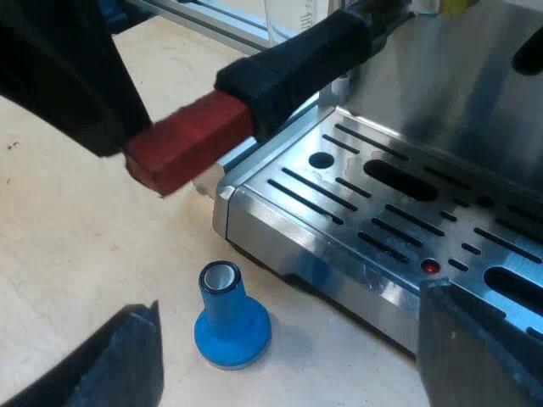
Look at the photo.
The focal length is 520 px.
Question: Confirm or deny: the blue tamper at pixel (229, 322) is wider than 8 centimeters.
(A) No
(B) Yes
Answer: (A)

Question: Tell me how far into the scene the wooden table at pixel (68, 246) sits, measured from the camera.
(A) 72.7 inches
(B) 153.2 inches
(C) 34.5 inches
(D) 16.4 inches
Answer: (D)

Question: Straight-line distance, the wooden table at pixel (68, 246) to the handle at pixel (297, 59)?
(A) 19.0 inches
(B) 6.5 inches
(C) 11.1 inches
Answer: (C)

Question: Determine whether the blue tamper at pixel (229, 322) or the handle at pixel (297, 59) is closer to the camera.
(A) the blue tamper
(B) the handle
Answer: (B)

